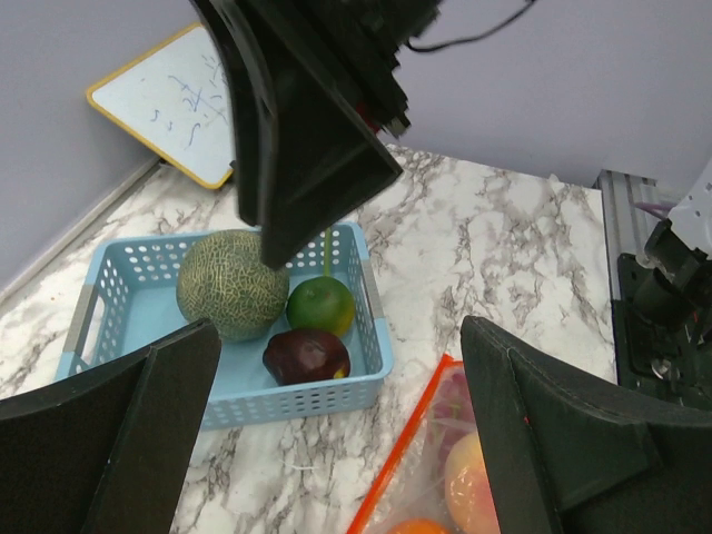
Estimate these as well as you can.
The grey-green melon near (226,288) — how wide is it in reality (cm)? approximately 11.0cm
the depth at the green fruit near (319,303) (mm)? approximately 470mm
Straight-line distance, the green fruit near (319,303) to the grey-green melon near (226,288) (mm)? approximately 102mm
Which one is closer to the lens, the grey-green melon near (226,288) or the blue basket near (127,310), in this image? the grey-green melon
